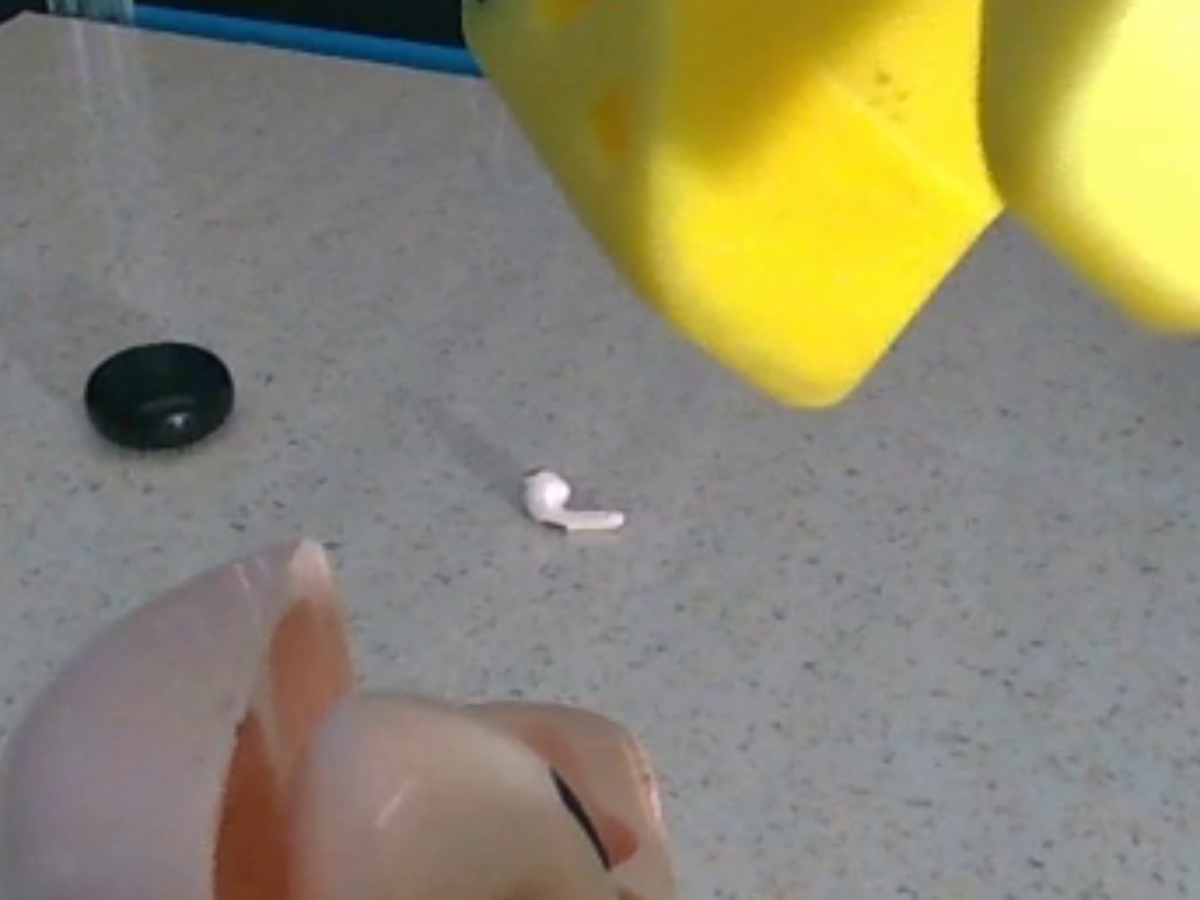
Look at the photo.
Q: Before I do anything, I need to know how wide the black puck is. Answer in a sentence.
A: The width across the black puck works out to 48 millimeters.
Q: How far is the whitish earbud at <432, 824> away from the black puck at <159, 397>? Answer in a sentence.
A: Taking depth into account, the whitish earbud at <432, 824> and the black puck at <159, 397> are 398 millimeters apart.
Q: Which is nearer to the camera, would you say: the black puck or the whitish earbud at <432, 824>? Answer in a sentence.
A: Of the whitish earbud at <432, 824> and the black puck, the one nearer the lens is the whitish earbud.
